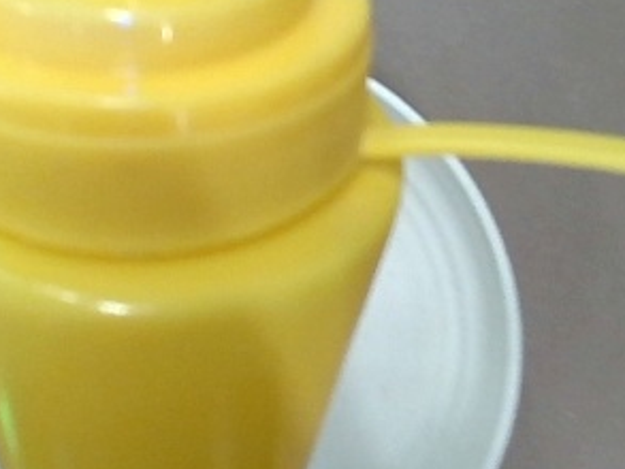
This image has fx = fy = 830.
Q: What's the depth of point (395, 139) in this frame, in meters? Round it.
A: 0.08 m.
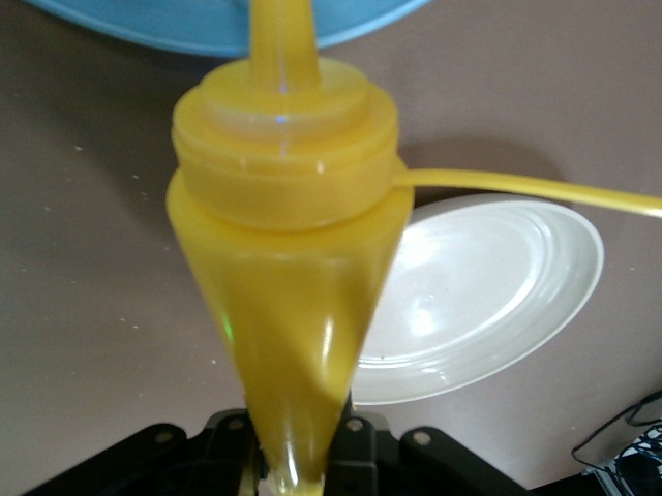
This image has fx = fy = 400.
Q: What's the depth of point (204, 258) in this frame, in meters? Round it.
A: 0.08 m.
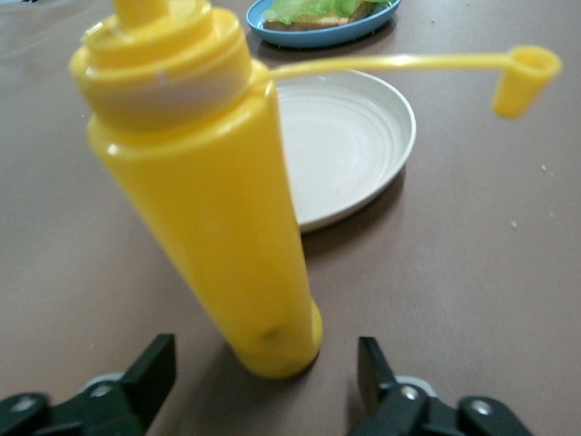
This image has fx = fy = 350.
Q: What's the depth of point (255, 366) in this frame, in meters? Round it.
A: 0.15 m.
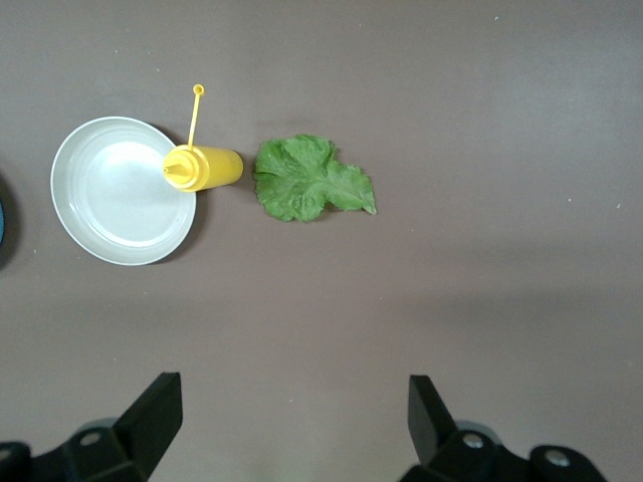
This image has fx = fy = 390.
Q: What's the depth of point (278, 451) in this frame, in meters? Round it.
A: 0.61 m.
